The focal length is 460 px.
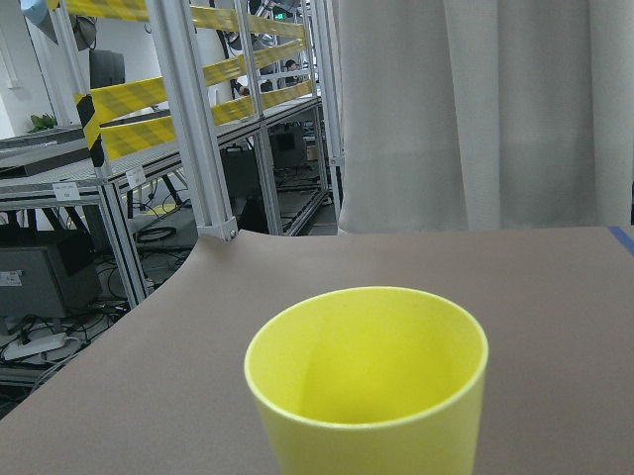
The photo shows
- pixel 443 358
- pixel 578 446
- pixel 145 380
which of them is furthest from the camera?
pixel 145 380

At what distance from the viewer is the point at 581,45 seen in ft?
2.802

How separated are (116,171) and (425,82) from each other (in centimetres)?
85.8

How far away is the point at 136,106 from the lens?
1384 millimetres

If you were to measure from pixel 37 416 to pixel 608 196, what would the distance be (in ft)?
3.113

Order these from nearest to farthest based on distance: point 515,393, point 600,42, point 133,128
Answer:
1. point 515,393
2. point 600,42
3. point 133,128

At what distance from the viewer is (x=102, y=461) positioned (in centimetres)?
24.1

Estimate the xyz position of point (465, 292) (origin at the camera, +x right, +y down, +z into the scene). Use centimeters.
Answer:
(11.4, 4.1, 35.4)

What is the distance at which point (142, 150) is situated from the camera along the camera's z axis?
4.796ft

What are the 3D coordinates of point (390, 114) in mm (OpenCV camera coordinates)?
(160, -272, 999)

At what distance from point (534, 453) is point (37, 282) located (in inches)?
76.97

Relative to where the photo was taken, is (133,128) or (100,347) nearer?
(100,347)

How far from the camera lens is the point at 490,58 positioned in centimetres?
84.6

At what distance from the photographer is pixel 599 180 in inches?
34.14

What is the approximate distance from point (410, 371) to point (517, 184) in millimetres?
907

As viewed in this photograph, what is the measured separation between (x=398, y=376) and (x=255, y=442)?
9.7 centimetres

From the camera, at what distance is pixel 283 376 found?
0.170m

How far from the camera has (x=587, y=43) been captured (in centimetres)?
84.3

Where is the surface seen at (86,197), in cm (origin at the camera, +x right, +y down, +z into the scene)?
(-63.1, -11.5, 126.0)

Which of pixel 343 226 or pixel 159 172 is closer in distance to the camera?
pixel 343 226

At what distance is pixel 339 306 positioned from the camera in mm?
184

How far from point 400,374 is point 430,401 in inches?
0.60

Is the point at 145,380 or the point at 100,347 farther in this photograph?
the point at 100,347
